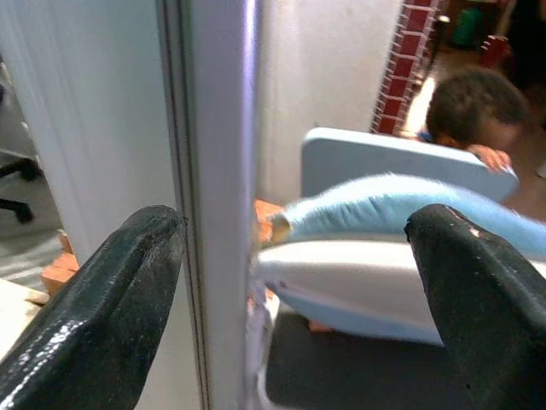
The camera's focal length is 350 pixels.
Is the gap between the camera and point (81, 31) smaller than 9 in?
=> Yes.
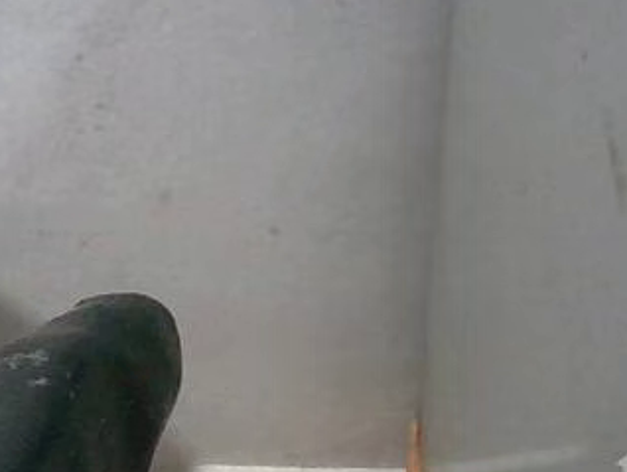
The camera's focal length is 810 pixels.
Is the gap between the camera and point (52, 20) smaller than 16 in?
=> No.
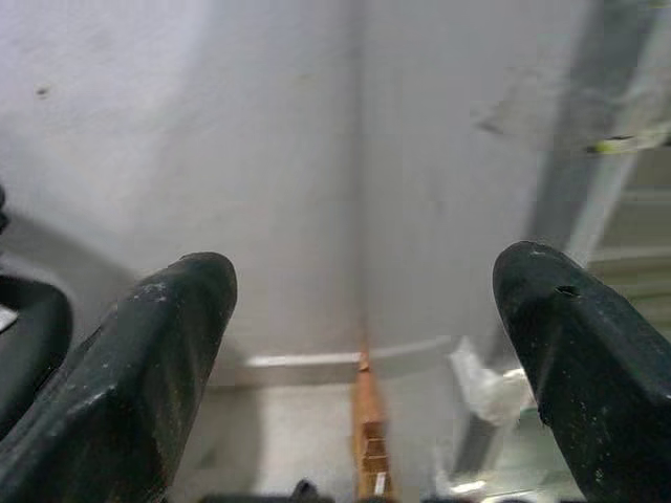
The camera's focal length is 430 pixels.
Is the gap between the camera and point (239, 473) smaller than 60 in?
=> Yes.
